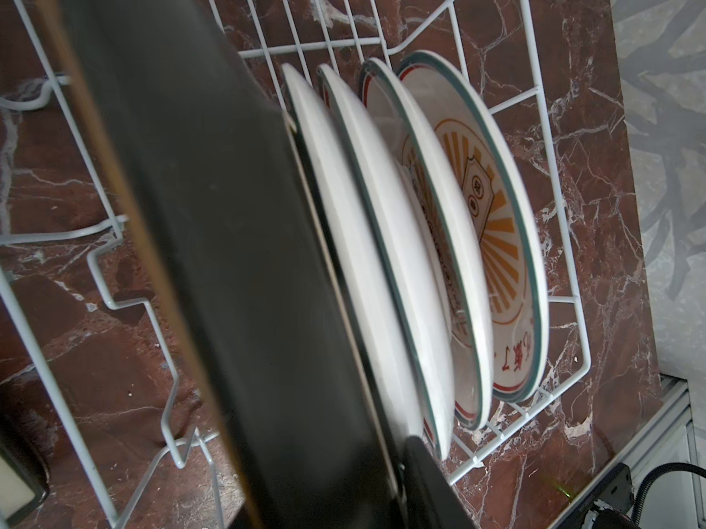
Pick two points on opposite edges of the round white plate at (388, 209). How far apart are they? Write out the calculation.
Real span ≈ 11.7 cm
Edge pixels: (348, 87), (452, 425)
Span in pixels = √((452 − 348)² + (425 − 87)²) = 354 px
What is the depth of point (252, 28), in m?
0.241
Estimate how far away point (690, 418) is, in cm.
57.1
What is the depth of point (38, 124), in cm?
19.3
